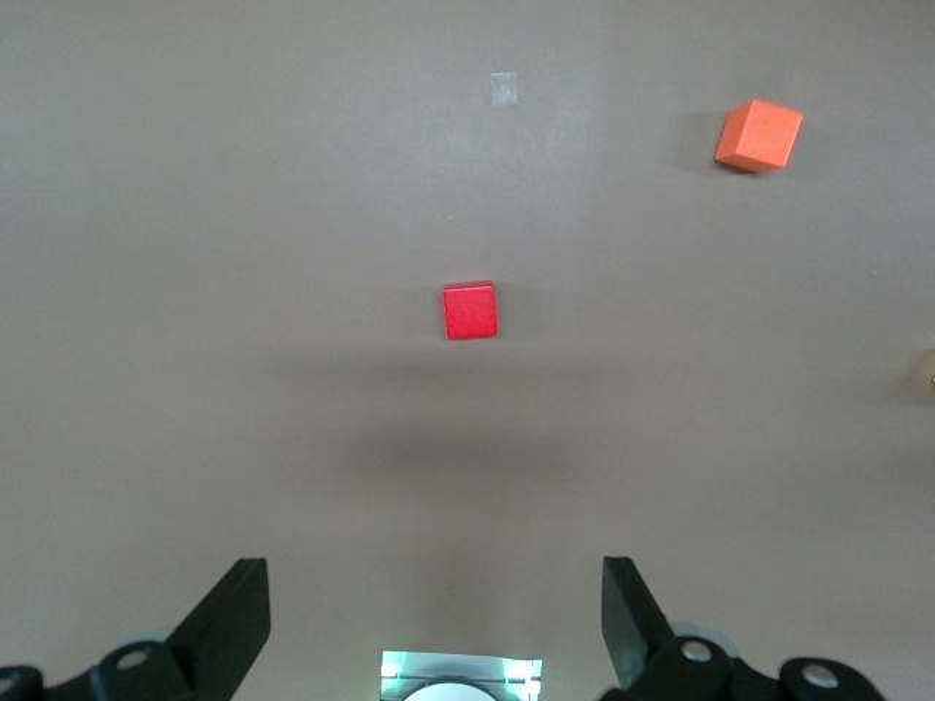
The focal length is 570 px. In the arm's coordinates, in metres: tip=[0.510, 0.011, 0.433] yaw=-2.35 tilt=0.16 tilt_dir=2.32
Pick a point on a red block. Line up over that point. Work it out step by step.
Red block: pixel (469, 303)
Where the gripper would land: (463, 319)
Error right in the image ~ 0.006 m
Error up in the image ~ 0.016 m
Image right, in the arm's axes = (cos(yaw), sin(yaw)) = (cos(-2.35), sin(-2.35)) = (-0.703, -0.711)
Image up, in the arm's axes = (-sin(yaw), cos(yaw)) = (0.711, -0.703)
Move = error right * image right + error up * image up = 0.006 * (-0.703, -0.711) + 0.016 * (0.711, -0.703) = (0.007, -0.016) m
New position = tip + move = (0.510, 0.011) + (0.007, -0.016) = (0.517, -0.005) m
Distance to move = sqrt(0.007**2 + (-0.016)**2) = 0.017 m
Lined up to begin with (within 0.02 m)? 0.017 < 0.02, so yes
